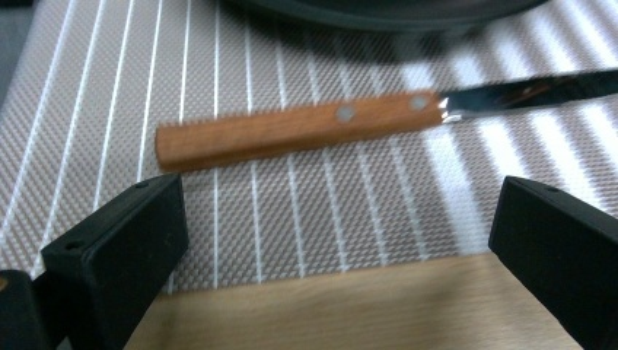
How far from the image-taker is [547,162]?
11.5cm

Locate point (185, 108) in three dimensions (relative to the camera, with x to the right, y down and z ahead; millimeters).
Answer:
(-46, -25, 118)

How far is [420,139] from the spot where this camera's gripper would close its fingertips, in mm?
38

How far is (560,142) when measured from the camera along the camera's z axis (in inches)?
4.69

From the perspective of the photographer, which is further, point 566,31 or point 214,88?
point 566,31

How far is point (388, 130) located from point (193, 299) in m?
0.082

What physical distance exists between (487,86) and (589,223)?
0.081 m

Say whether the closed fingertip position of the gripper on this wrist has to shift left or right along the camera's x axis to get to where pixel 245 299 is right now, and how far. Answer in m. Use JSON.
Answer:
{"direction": "left", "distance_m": 0.028}

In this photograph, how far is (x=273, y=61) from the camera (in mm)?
129

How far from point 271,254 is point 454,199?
6.4cm

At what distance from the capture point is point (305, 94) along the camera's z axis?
12.3 cm

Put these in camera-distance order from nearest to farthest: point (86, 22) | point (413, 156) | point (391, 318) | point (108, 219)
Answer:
point (108, 219)
point (391, 318)
point (413, 156)
point (86, 22)

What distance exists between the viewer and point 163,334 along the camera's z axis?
8.7 centimetres

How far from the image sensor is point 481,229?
0.103 meters

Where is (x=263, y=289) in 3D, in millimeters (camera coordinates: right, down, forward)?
(-14, 34, 93)

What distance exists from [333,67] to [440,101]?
0.044m

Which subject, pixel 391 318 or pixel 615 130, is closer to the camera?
pixel 391 318

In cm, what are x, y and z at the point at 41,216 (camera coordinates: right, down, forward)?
(-8.5, 1.3, 10.0)

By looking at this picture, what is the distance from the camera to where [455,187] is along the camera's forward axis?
10.9 cm

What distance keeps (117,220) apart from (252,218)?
4.5cm

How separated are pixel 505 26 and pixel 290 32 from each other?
9.8cm

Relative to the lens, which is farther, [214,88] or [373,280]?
[214,88]

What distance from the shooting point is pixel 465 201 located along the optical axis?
10.7 centimetres

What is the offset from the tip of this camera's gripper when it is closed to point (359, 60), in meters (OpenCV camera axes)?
(0.011, -0.055, 0.018)

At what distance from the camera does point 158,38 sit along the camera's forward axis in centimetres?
13.2

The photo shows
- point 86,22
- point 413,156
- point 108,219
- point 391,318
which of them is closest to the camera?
point 108,219

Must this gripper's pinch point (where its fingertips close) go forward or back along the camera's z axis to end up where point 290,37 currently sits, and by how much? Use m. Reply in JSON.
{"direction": "forward", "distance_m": 0.021}
